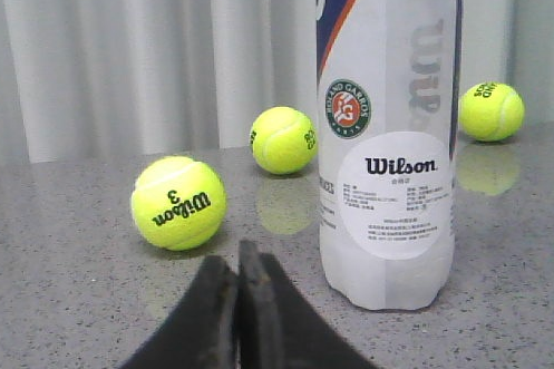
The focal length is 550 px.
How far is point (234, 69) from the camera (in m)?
0.645
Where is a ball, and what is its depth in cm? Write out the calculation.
Pixel: (177, 203)
Endpoints: (130, 203), (226, 203)
Size in the image = 226 - 130 = 96 px
True size ≈ 6.7 cm
Depth = focal length * true size / size in the image = 550 * 6.7 / 96 = 38.4 cm
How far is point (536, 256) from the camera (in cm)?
35.5
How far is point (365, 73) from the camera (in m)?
0.266
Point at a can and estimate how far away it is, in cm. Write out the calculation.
Pixel: (388, 113)
Endpoints: (318, 117), (456, 117)
Size in the image = 456 - 318 = 138 px
True size ≈ 6.9 cm
Depth = focal length * true size / size in the image = 550 * 6.9 / 138 = 27.5 cm
